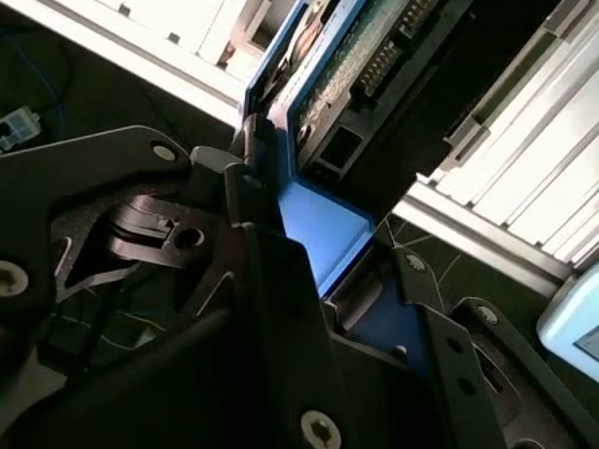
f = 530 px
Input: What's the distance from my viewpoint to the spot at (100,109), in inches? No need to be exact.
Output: 50 in
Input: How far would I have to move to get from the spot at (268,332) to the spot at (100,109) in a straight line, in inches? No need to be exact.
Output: 52 in
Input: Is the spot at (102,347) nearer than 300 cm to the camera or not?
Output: yes
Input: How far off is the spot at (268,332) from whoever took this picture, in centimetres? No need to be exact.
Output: 8 cm
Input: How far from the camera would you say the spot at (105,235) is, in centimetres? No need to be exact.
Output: 10 cm
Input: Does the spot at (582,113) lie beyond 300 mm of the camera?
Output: yes
